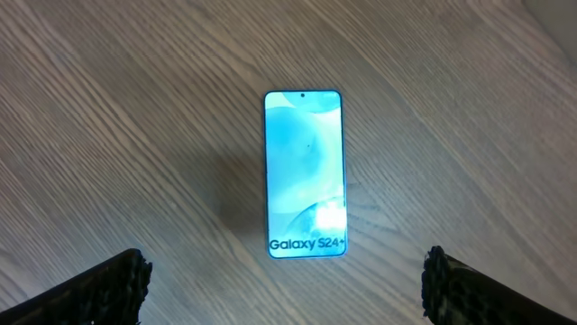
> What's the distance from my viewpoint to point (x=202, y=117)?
0.28 m
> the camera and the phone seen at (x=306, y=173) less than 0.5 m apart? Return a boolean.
true
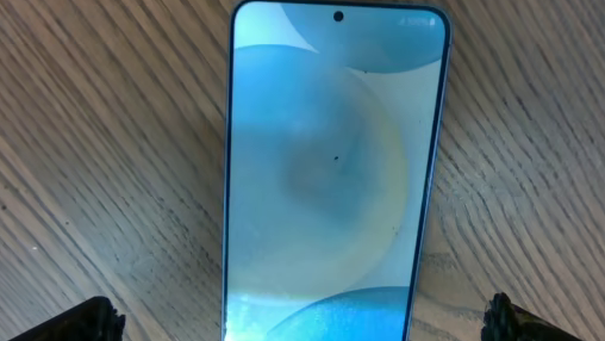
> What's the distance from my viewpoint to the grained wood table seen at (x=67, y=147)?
0.16 m
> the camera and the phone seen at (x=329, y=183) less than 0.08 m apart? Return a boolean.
false
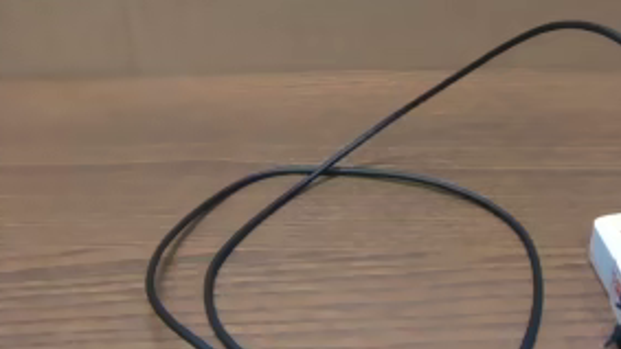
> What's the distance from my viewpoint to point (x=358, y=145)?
0.52 m
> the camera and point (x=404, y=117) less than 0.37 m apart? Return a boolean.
false
